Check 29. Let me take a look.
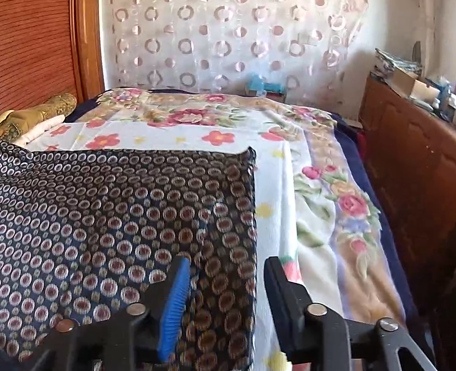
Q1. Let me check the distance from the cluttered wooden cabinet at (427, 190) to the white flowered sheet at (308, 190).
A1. ~76.1 cm

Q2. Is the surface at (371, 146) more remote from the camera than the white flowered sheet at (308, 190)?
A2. yes

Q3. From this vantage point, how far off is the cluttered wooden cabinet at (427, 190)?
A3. ~93.2 cm

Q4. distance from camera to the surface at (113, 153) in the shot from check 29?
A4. ~33.4 cm

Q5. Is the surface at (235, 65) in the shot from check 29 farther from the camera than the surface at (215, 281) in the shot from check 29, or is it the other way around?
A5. the surface at (235, 65) in the shot from check 29

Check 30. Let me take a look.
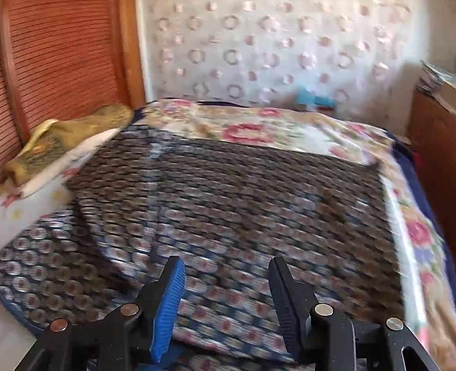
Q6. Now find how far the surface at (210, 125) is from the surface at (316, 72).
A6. ~114.3 cm

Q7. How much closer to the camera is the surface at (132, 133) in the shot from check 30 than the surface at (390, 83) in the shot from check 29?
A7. 94.3 cm

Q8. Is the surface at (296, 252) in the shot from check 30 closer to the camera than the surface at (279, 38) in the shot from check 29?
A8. yes

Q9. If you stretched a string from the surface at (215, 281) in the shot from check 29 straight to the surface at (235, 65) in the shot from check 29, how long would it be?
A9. ~205.0 cm

